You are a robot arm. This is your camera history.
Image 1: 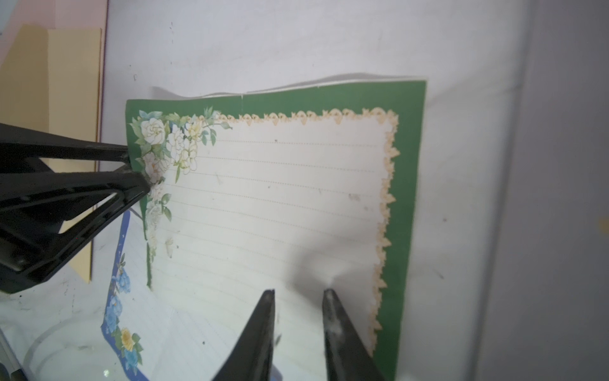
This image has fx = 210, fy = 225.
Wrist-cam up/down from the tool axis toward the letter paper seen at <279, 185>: up
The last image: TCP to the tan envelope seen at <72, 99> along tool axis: 147 millimeters
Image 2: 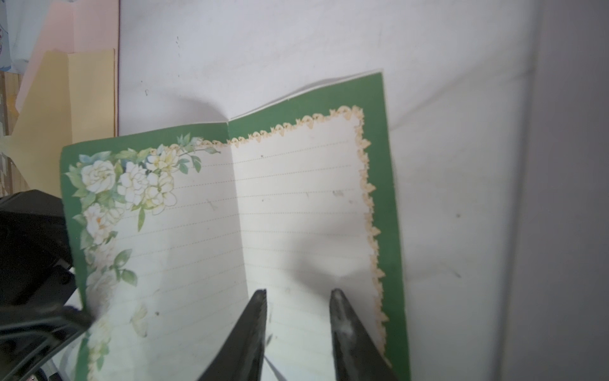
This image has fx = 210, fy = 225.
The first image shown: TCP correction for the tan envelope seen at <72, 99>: left 215 millimeters, up 64 millimeters
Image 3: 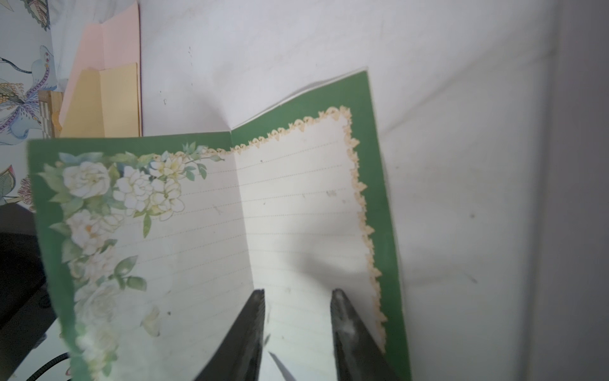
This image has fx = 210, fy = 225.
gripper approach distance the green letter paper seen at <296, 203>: 28 millimeters
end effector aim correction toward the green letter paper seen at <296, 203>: left 1 millimeter, up 32 millimeters
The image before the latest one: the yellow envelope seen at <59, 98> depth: 231 millimeters
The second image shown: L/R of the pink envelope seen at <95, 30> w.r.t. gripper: left
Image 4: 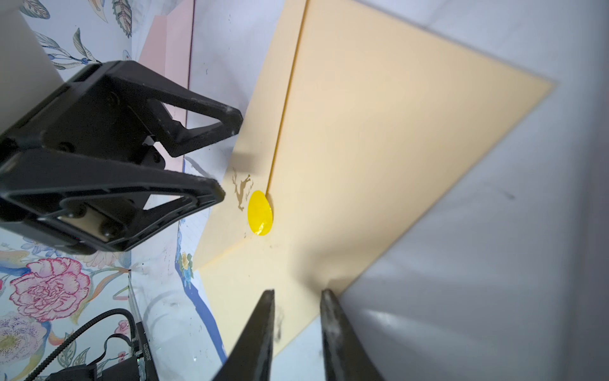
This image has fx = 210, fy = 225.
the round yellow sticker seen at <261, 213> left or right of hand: left
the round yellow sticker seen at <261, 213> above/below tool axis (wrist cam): up 15 millimeters
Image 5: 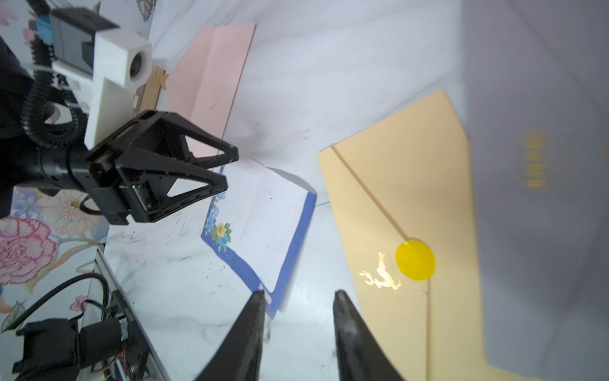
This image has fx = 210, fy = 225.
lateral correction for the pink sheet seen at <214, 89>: left
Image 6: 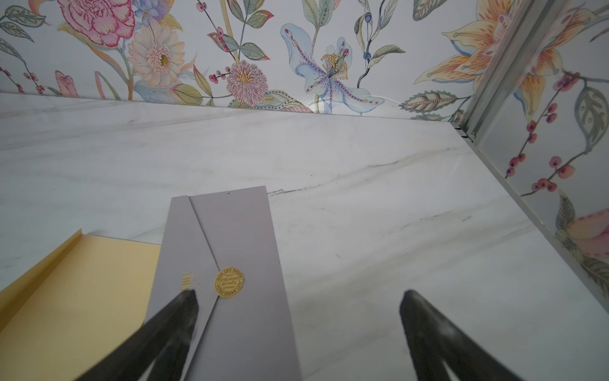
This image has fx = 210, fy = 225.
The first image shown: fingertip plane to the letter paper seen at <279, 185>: 31 millimeters
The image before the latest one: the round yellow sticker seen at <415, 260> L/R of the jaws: right
